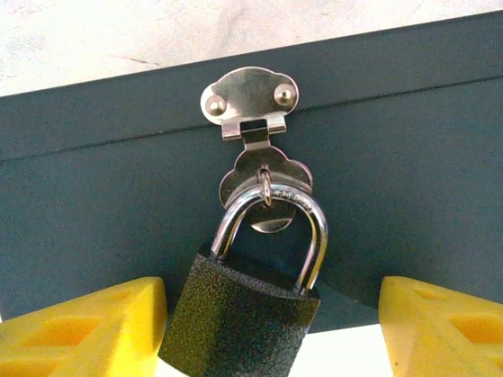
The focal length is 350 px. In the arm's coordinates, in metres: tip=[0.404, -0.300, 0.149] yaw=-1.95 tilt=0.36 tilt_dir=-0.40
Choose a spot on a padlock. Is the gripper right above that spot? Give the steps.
Padlock: at (244, 316)
Where the gripper would land: (273, 295)
Offset right in the picture ≈ -0.007 m
Offset up in the picture ≈ 0.002 m
Picture right, in the arm's axes = (cos(yaw), sin(yaw)) = (cos(-1.95), sin(-1.95)) = (-0.370, -0.929)
Picture up, in the arm's axes = (-sin(yaw), cos(yaw)) = (0.929, -0.370)
Move = offset right * picture right + offset up * picture up = -0.007 * (-0.370, -0.929) + 0.002 * (0.929, -0.370) = (0.004, 0.006) m
New position = tip + move = (0.404, -0.300) + (0.004, 0.006) = (0.408, -0.294) m
Distance to move = sqrt(0.004^2 + 0.006^2) = 0.007 m
Lined up (within 0.02 m)? 0.007 < 0.02, so yes
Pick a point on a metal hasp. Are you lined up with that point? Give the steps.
Metal hasp: at (253, 107)
Where the gripper would land: (273, 295)
Offset right in the picture ≈ -0.004 m
Offset up in the picture ≈ 0.049 m
Picture right, in the arm's axes = (cos(yaw), sin(yaw)) = (cos(-1.95), sin(-1.95)) = (-0.370, -0.929)
Picture up, in the arm's axes = (-sin(yaw), cos(yaw)) = (0.929, -0.370)
Move = offset right * picture right + offset up * picture up = -0.004 * (-0.370, -0.929) + 0.049 * (0.929, -0.370) = (0.047, -0.014) m
New position = tip + move = (0.404, -0.300) + (0.047, -0.014) = (0.451, -0.314) m
Distance to move = sqrt(0.047^2 + (-0.014)^2) = 0.049 m
Lined up (within 0.02 m)? 0.049 >= 0.02, so no
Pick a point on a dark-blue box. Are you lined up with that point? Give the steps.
Dark-blue box: at (437, 171)
Where the gripper would land: (273, 295)
Offset right in the picture ≈ 0.043 m
Offset up in the picture ≈ 0.032 m
Picture right, in the arm's axes = (cos(yaw), sin(yaw)) = (cos(-1.95), sin(-1.95)) = (-0.370, -0.929)
Picture up, in the arm's axes = (-sin(yaw), cos(yaw)) = (0.929, -0.370)
Move = offset right * picture right + offset up * picture up = 0.043 * (-0.370, -0.929) + 0.032 * (0.929, -0.370) = (0.014, -0.052) m
New position = tip + move = (0.404, -0.300) + (0.014, -0.052) = (0.418, -0.352) m
Distance to move = sqrt(0.014^2 + (-0.052)^2) = 0.054 m
Lined up (within 0.02 m)? 0.054 >= 0.02, so no
